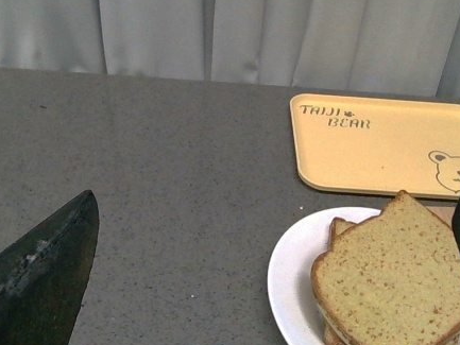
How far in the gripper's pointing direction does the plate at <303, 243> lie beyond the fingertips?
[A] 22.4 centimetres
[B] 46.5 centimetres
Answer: A
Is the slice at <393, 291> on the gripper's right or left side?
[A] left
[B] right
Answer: B
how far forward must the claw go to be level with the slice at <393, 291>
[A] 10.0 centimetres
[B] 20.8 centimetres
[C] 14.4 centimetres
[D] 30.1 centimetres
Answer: C
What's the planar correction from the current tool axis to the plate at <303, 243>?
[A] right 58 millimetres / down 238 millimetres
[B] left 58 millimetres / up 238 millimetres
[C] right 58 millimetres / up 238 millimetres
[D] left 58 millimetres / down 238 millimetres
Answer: A
